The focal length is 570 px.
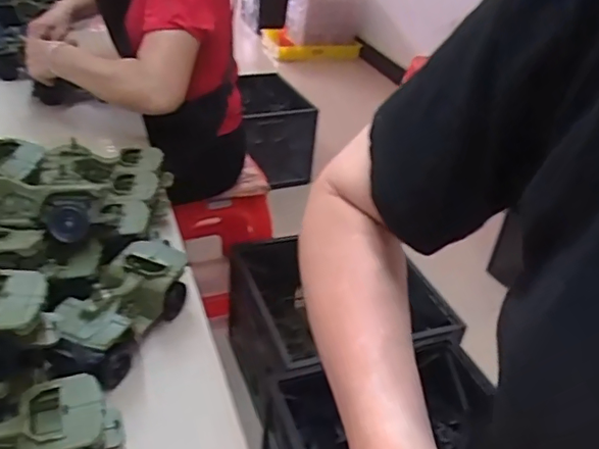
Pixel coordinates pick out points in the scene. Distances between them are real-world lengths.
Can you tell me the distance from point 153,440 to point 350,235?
0.356m

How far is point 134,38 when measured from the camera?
3.586ft

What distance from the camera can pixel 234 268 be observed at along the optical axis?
145.2cm

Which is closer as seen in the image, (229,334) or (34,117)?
(34,117)

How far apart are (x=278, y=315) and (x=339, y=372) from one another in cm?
128.4

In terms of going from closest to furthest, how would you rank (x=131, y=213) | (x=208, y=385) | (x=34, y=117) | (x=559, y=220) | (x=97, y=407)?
(x=559, y=220)
(x=97, y=407)
(x=208, y=385)
(x=131, y=213)
(x=34, y=117)

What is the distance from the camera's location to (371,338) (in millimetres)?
298

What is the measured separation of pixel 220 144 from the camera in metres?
1.274

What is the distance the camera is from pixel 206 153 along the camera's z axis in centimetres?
124.7

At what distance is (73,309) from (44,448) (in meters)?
0.158

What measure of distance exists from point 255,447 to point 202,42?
2.702 feet

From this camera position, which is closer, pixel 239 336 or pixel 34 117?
pixel 34 117

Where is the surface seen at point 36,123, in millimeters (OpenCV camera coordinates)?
(-525, -200, 1138)

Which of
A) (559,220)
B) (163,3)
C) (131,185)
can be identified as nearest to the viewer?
(559,220)

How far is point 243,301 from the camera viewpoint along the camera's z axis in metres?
1.428

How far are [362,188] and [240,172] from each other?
3.496 ft

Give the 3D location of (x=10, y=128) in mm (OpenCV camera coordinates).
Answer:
(-577, -193, 1139)

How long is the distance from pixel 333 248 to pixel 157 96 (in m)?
0.689

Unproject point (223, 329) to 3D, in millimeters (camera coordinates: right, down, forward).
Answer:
(-203, 281, 1540)

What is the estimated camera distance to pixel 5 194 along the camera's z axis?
639mm

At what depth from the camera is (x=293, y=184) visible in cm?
226.6

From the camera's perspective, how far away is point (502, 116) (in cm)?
23.9

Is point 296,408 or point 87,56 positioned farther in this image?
point 296,408
